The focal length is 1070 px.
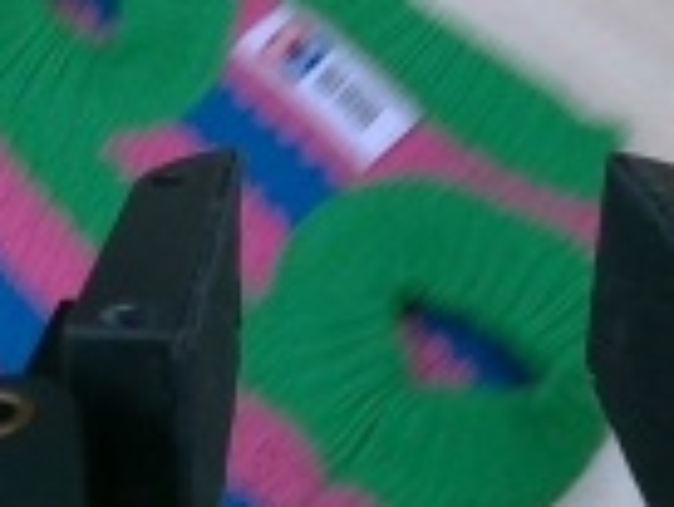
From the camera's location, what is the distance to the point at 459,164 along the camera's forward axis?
0.699 ft

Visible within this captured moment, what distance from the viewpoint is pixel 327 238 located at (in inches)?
8.15

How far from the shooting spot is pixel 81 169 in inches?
8.36

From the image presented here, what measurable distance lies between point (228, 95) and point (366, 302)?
0.053 m

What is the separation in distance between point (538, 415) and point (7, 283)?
0.102 m

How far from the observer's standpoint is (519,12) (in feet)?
0.770

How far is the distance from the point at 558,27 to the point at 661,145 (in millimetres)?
35

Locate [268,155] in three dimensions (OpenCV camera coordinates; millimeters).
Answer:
(-14, -20, 214)

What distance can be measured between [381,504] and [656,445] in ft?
0.338

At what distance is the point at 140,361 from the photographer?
7.2cm

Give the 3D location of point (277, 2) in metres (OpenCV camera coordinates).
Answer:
(-0.013, -0.055, 0.228)

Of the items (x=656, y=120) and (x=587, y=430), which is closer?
(x=587, y=430)

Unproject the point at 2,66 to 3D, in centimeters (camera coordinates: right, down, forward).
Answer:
(-7.0, -3.9, 22.0)

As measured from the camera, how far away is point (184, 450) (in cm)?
7.4

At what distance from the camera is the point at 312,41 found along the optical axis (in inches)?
8.85

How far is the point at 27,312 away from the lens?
0.659ft

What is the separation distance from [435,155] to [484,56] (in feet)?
0.087

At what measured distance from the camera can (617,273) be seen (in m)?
0.097

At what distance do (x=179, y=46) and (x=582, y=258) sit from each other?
0.305 ft
